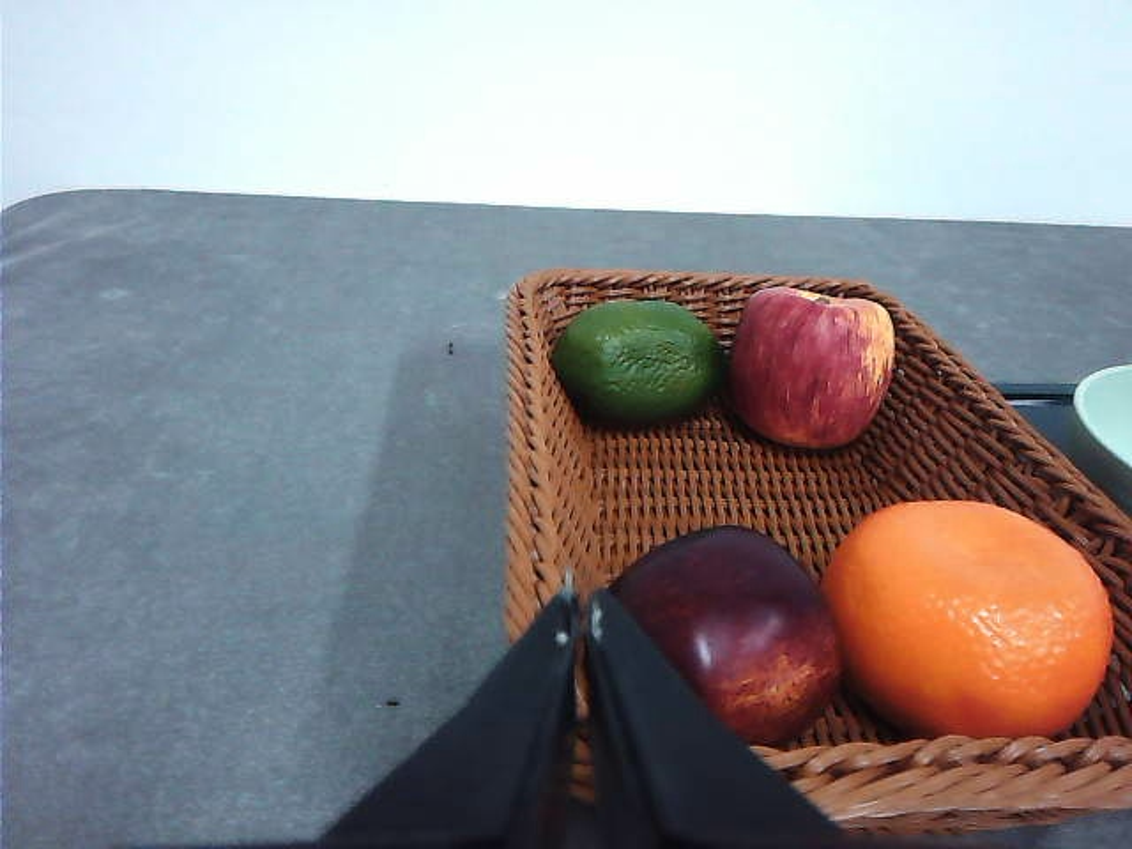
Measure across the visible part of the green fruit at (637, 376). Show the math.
Real size: about 5.6 cm
Edge pixels: (637, 301), (637, 423)
Size in the image = 423 - 301 = 122 px
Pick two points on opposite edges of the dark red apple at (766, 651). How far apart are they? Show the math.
Real size: about 5.7 cm
Edge pixels: (674, 540), (817, 713)
Size in the image = sqrt((817 - 674)^2 + (713 - 540)^2) = 224 px
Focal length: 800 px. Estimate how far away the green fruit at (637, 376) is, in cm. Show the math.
Distance = focal length * real size / size in the image = 800 * 5.6 / 122 = 36.7 cm
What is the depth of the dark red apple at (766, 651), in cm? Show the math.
Distance = focal length * real size / size in the image = 800 * 5.7 / 224 = 20.4 cm
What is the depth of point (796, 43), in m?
0.668
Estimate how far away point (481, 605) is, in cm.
29.6
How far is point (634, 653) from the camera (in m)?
0.104
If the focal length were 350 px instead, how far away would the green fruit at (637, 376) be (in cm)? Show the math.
Distance = focal length * real size / size in the image = 350 * 5.6 / 122 = 16.1 cm
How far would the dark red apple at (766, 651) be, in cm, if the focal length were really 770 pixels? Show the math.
Distance = focal length * real size / size in the image = 770 * 5.7 / 224 = 19.6 cm
